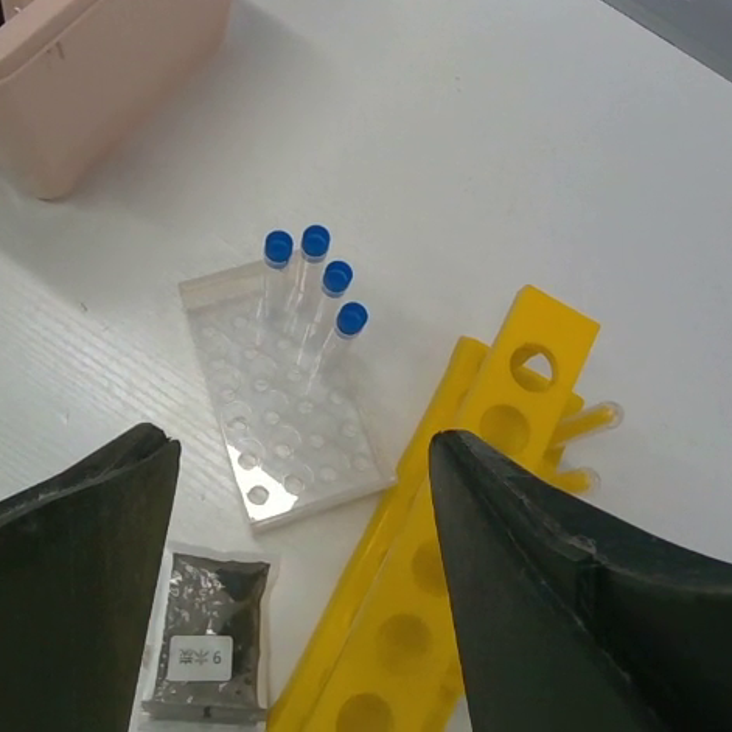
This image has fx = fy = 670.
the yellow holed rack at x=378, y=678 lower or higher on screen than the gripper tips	Lower
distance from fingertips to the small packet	21.6cm
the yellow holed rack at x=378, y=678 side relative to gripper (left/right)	Right
